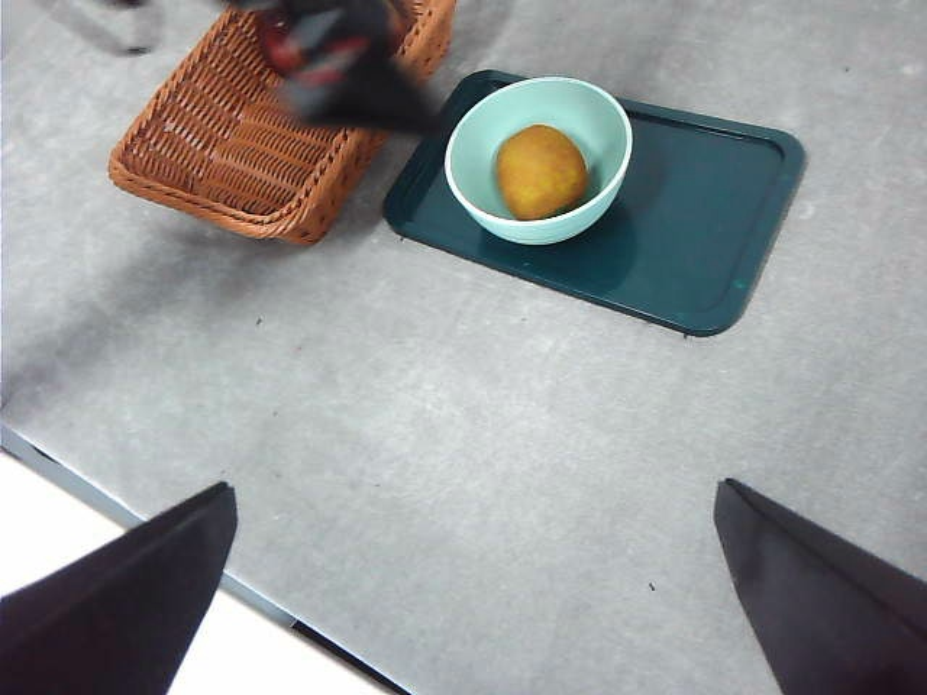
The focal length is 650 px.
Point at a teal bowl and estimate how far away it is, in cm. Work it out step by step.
Pixel: (581, 109)
Edge pixels: (477, 221), (605, 93)
Size in pixels = √((605 - 477)² + (221 - 93)²) = 181 px
Actual size ≈ 12.0 cm
Distance = focal length · actual size / size in pixels = 650 · 12.0 / 181 = 43.1 cm
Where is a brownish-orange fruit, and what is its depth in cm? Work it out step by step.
Pixel: (542, 177)
Edge pixels: (500, 187), (581, 155)
Size in pixels = √((581 - 500)² + (187 - 155)²) = 87 px
Actual size ≈ 5.7 cm
Distance = focal length · actual size / size in pixels = 650 · 5.7 / 87 = 42.6 cm
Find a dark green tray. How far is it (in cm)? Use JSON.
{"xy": [674, 257], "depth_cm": 42.9}
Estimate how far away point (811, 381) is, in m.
0.379
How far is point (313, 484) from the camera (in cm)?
41.9
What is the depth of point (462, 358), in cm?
43.6
